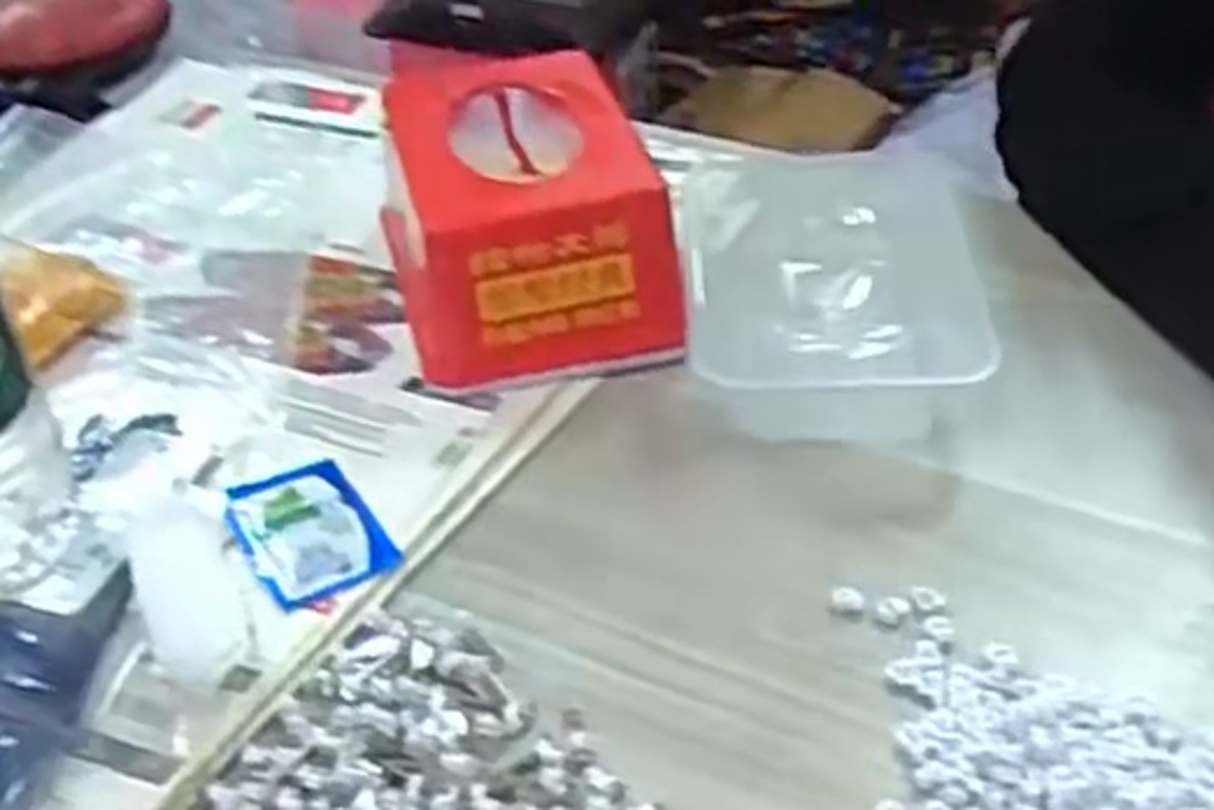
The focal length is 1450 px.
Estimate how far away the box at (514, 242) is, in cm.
59.7
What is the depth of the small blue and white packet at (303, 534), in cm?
50.8
